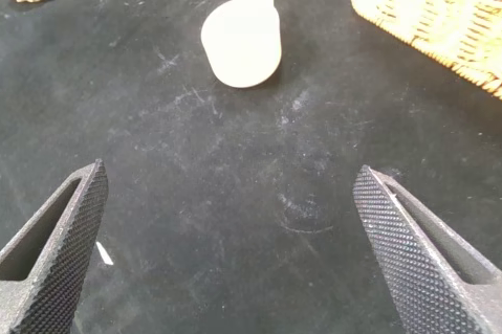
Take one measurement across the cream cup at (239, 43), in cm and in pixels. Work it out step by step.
True size ≈ 5.7 cm
Edge pixels: (202, 43), (281, 43)
Size in the image = 281 - 202 = 79 px
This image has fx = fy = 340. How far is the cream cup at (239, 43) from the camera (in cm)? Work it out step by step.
Distance from the camera = focal length × true size / size in the image = 340 × 5.7 / 79 = 24.5 cm
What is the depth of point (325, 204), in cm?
22.1
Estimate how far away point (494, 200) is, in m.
0.196
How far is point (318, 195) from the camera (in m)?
0.224
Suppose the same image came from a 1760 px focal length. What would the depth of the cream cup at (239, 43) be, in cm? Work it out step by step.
Distance from the camera = focal length × true size / size in the image = 1760 × 5.7 / 79 = 127.0 cm
